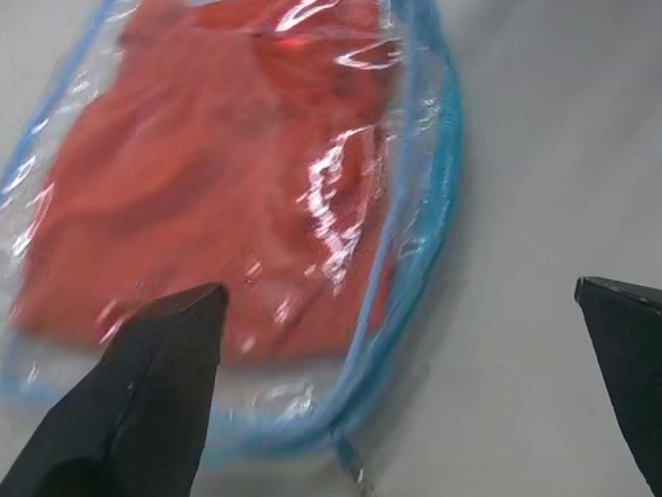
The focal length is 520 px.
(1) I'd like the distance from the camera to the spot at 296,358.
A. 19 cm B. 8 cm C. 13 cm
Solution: A.
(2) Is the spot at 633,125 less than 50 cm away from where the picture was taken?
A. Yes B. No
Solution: A.
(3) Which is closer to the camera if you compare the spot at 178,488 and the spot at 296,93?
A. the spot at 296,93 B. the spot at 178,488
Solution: B.
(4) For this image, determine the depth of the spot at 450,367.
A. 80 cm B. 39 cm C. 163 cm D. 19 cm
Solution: D.
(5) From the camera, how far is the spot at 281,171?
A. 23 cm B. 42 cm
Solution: A.
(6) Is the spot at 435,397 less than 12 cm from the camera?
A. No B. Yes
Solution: A.
